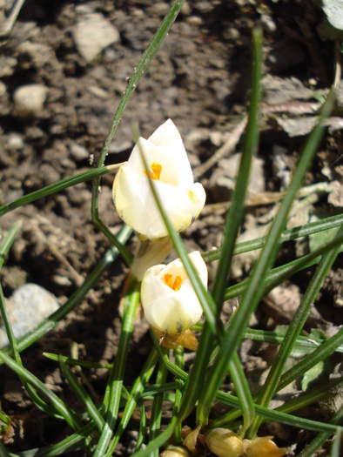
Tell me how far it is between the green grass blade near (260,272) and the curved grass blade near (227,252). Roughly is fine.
0.01 m
